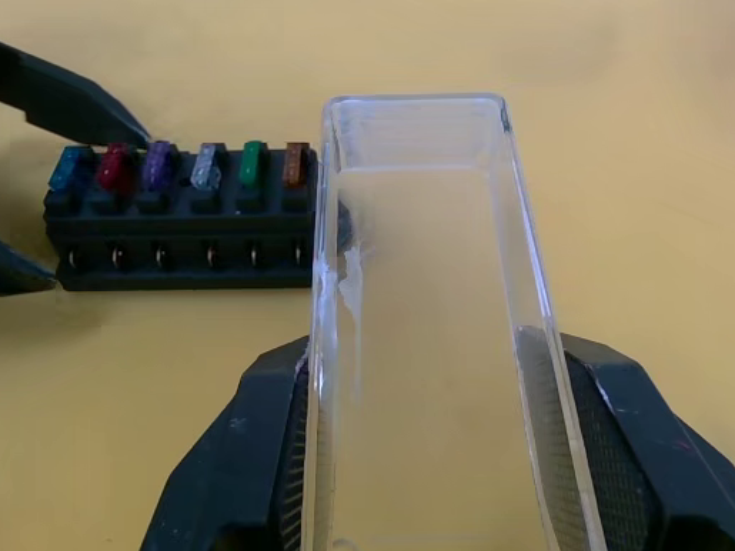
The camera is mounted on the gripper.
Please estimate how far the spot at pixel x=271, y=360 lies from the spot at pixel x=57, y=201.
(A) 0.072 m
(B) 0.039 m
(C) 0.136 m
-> C
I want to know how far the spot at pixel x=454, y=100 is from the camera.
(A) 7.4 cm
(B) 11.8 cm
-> B
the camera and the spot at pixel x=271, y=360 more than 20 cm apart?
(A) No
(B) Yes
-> A
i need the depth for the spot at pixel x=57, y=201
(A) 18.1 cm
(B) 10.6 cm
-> A
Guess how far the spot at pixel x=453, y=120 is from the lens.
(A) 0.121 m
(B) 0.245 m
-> A
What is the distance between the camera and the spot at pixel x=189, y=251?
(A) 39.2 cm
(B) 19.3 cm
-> B
